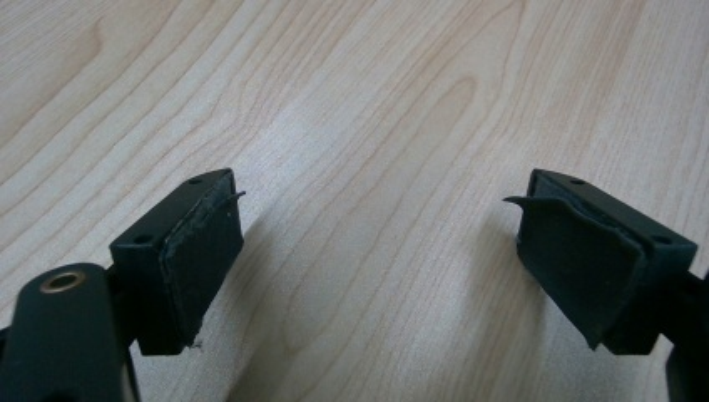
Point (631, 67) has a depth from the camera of 131 mm.
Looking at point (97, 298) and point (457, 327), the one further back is point (457, 327).
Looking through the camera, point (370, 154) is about 116 mm away.
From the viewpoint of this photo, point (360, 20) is 138 mm away.
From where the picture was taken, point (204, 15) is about 138 mm away.
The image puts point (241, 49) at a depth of 132 mm.
